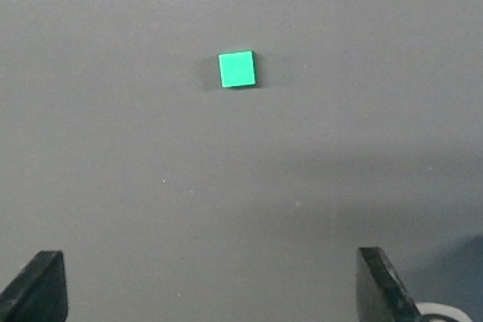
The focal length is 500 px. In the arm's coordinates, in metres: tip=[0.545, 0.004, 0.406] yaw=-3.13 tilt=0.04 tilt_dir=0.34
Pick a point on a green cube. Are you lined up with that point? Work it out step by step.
Green cube: pixel (235, 63)
Where the gripper would land: (250, 111)
Error right in the image ~ -0.014 m
Error up in the image ~ 0.056 m
Image right, in the arm's axes = (cos(yaw), sin(yaw)) = (cos(-3.13), sin(-3.13)) = (-1.000, -0.012)
Image up, in the arm's axes = (-sin(yaw), cos(yaw)) = (0.012, -1.000)
Move = error right * image right + error up * image up = -0.014 * (-1.000, -0.012) + 0.056 * (0.012, -1.000) = (0.015, -0.056) m
Goal = tip + move = (0.545, 0.004) + (0.015, -0.056) = (0.560, -0.052) m
Distance to move = sqrt(0.015**2 + (-0.056)**2) = 0.058 m
Lined up (within 0.02 m)? 0.058 >= 0.02, so no
